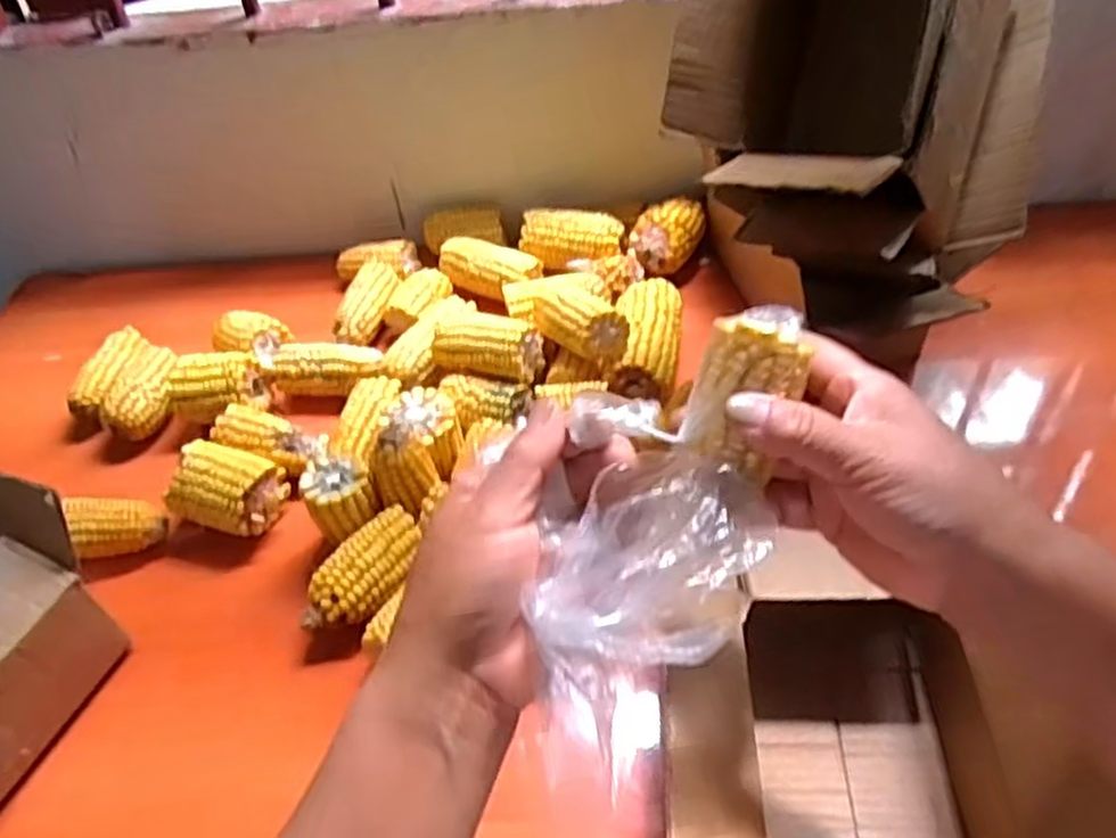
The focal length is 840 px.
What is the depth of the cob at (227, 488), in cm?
60.3
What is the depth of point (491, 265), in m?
0.743
